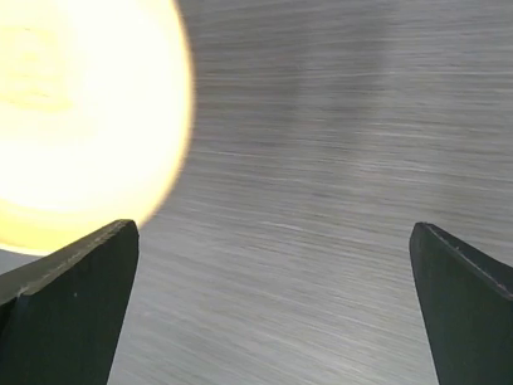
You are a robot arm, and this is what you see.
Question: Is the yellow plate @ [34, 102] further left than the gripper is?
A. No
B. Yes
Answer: B

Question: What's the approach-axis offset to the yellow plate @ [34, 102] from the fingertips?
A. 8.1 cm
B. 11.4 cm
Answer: B

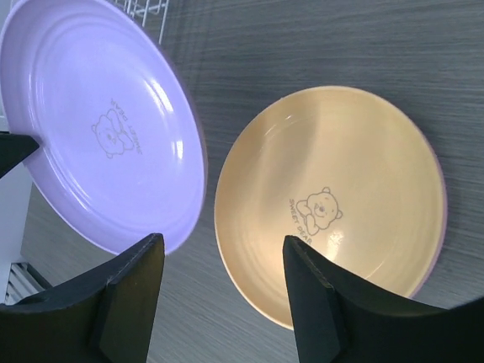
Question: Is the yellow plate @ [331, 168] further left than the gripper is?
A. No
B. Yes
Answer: A

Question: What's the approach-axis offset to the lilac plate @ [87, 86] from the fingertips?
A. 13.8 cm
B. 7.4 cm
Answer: A

